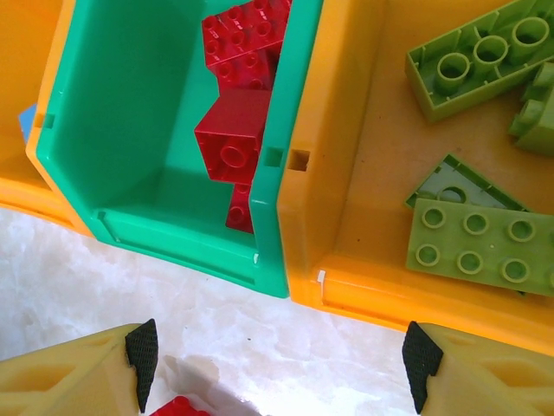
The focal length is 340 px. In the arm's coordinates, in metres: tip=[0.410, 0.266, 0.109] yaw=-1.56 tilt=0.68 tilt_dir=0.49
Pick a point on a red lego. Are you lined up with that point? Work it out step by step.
Red lego: at (239, 220)
Spot straight below the gripper: (327, 310)
Error right in the image ≈ -0.047 m
Error up in the image ≈ 0.044 m
Image right, in the arm's axes = (cos(yaw), sin(yaw)) = (cos(-1.56), sin(-1.56)) = (0.011, -1.000)
Image up, in the arm's axes = (-sin(yaw), cos(yaw)) = (1.000, 0.011)
Move = error right · image right + error up · image up = -0.047 · (0.011, -1.000) + 0.044 · (1.000, 0.011) = (0.043, 0.047) m
Target = tip + move = (0.410, 0.266) + (0.043, 0.047) = (0.453, 0.313) m
Distance to move = √(0.043² + 0.047²) = 0.064 m
Lined up (within 0.02 m)? 0.064 ≥ 0.02, so no
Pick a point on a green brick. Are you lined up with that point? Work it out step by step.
Green brick: at (479, 244)
Spot straight below the gripper: (327, 310)
Error right in the image ≈ 0.062 m
Error up in the image ≈ 0.027 m
Image right, in the arm's axes = (cos(yaw), sin(yaw)) = (cos(-1.56), sin(-1.56)) = (0.011, -1.000)
Image up, in the arm's axes = (-sin(yaw), cos(yaw)) = (1.000, 0.011)
Move = error right · image right + error up · image up = 0.062 · (0.011, -1.000) + 0.027 · (1.000, 0.011) = (0.028, -0.062) m
Target = tip + move = (0.410, 0.266) + (0.028, -0.062) = (0.438, 0.204) m
Distance to move = √(0.028² + (-0.062)²) = 0.068 m
Lined up (within 0.02 m)? 0.068 ≥ 0.02, so no
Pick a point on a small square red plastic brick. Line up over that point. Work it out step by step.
Small square red plastic brick: at (229, 132)
Spot straight below the gripper: (327, 310)
Error right in the image ≈ -0.036 m
Error up in the image ≈ 0.078 m
Image right, in the arm's axes = (cos(yaw), sin(yaw)) = (cos(-1.56), sin(-1.56)) = (0.011, -1.000)
Image up, in the arm's axes = (-sin(yaw), cos(yaw)) = (1.000, 0.011)
Move = error right · image right + error up · image up = -0.036 · (0.011, -1.000) + 0.078 · (1.000, 0.011) = (0.078, 0.037) m
Target = tip + move = (0.410, 0.266) + (0.078, 0.037) = (0.488, 0.303) m
Distance to move = √(0.078² + 0.037²) = 0.086 m
Lined up before the move (within 0.02 m)? 0.086 ≥ 0.02, so no
